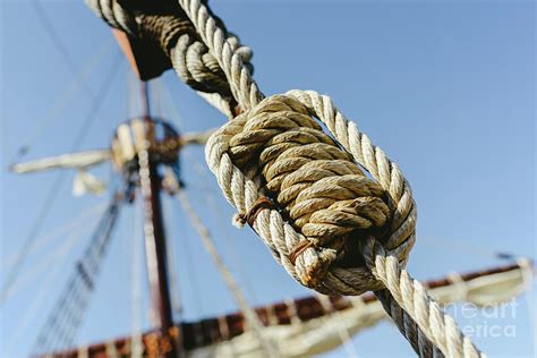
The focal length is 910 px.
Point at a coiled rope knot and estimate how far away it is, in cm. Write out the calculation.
Pixel: (307, 188)
Edge pixels: (246, 111), (377, 286)
Apparent span = sqrt((377 - 246)^2 + (286 - 111)^2) = 219 px
Actual span: about 25.0 cm
Depth = focal length * actual span / apparent span = 910 * 25.0 / 219 = 103.9 cm
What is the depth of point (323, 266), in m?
0.99
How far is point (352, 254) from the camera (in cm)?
104.1
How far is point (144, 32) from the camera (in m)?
1.38
